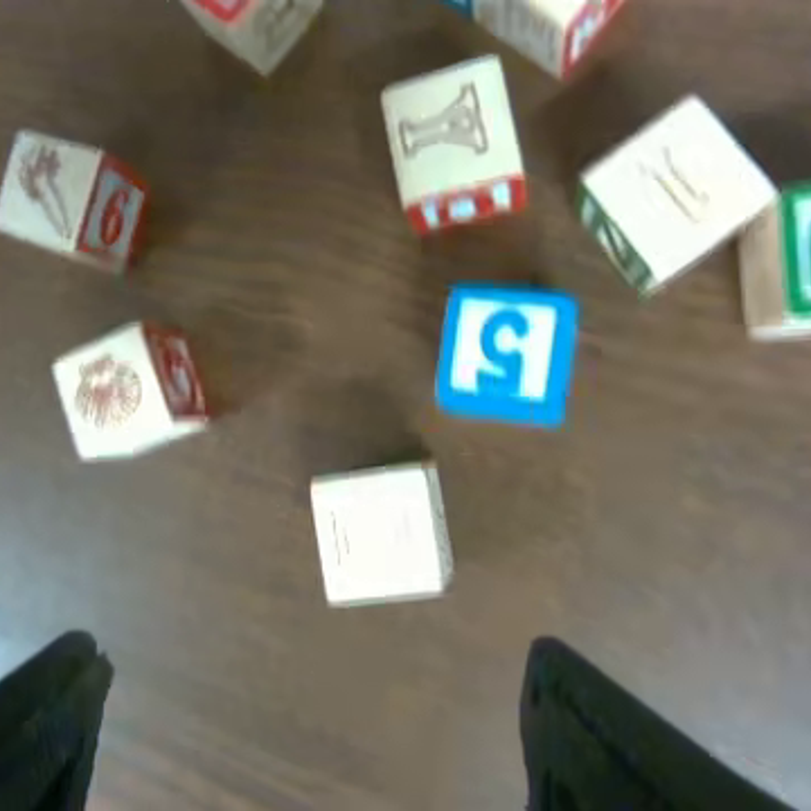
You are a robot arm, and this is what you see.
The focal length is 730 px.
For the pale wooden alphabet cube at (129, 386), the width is 40mm.
